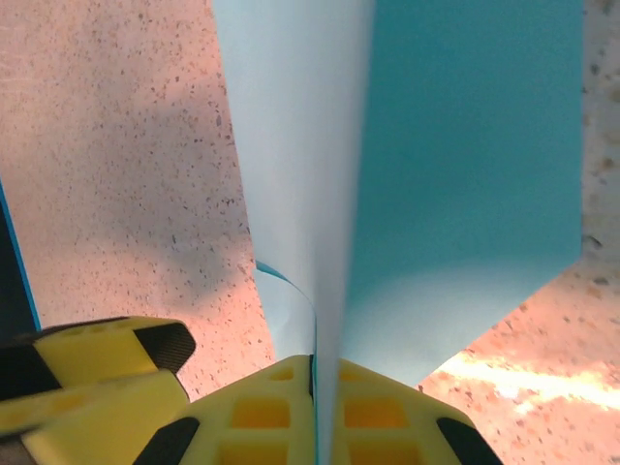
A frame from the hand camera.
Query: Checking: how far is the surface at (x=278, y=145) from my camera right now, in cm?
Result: Approximately 16.0 centimetres
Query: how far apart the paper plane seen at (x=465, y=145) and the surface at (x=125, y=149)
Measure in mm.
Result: Approximately 219 millimetres
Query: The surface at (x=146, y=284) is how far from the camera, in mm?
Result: Approximately 270 millimetres
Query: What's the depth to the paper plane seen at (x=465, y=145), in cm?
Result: Approximately 11.1 centimetres
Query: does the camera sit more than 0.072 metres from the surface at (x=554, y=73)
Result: Yes
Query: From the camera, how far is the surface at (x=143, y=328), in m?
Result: Approximately 0.168 metres
